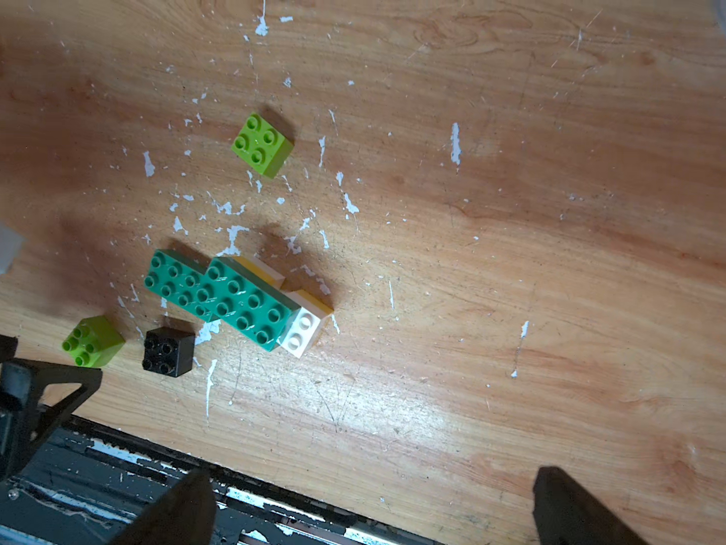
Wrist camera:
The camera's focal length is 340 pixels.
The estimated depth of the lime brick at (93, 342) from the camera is 28.1 centimeters.
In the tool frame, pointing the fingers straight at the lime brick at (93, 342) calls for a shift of 23.4 centimeters left and 7.1 centimeters down.
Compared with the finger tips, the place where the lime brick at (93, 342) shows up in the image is higher.
